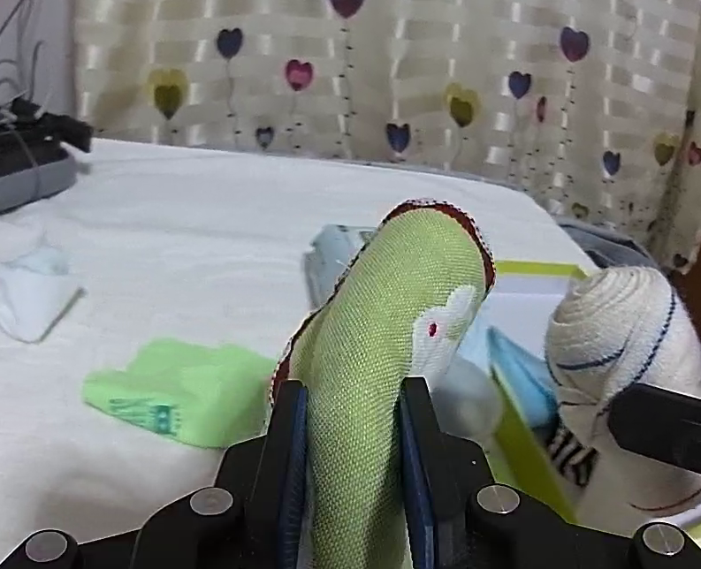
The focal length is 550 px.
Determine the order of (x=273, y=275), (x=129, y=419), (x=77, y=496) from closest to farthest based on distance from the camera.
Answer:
(x=77, y=496)
(x=129, y=419)
(x=273, y=275)

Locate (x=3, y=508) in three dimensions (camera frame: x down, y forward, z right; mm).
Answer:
(117, 221, -176)

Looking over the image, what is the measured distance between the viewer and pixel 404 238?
143 millimetres

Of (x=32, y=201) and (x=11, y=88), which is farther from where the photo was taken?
(x=11, y=88)

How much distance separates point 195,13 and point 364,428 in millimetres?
716

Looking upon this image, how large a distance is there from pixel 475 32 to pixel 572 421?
2.588ft

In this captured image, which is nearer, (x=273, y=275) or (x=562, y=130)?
(x=273, y=275)

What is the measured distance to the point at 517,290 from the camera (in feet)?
1.562

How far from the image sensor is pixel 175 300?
0.391 m

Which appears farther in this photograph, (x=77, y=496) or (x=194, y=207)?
(x=194, y=207)

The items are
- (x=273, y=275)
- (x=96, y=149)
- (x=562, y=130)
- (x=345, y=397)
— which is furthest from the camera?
(x=562, y=130)

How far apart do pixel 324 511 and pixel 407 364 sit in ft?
0.127

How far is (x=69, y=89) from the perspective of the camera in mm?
697

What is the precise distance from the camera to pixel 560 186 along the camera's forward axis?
1.020m

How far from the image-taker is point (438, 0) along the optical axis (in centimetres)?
74.2

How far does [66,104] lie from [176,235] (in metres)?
0.441

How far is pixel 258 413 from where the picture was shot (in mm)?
315

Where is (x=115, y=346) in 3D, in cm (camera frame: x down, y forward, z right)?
(4.3, 33.8, -15.6)

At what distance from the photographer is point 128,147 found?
602mm

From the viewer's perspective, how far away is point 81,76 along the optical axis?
0.613 metres

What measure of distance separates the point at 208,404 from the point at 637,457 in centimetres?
24.2

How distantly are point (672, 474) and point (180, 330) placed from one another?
317mm

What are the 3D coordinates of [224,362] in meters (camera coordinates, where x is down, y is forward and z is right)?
(0.051, 0.346, -0.081)
